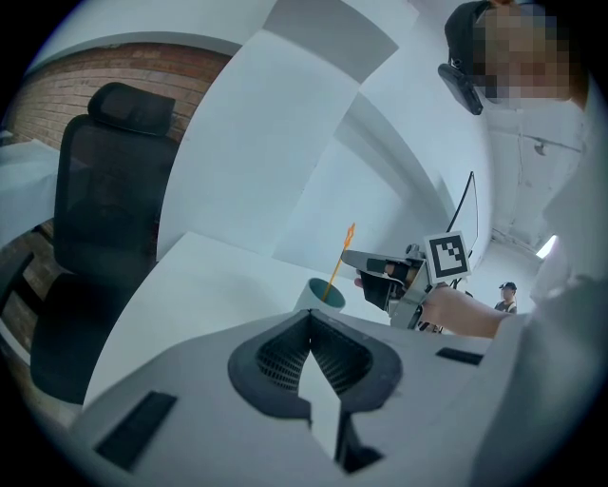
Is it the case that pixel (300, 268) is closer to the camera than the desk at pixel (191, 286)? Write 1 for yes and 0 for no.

0

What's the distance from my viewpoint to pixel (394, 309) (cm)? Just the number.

18.2

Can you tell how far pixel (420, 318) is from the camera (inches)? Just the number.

6.7

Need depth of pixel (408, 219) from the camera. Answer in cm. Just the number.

91.7

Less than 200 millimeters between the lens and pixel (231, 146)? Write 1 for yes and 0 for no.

0

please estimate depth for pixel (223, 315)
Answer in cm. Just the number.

23.2

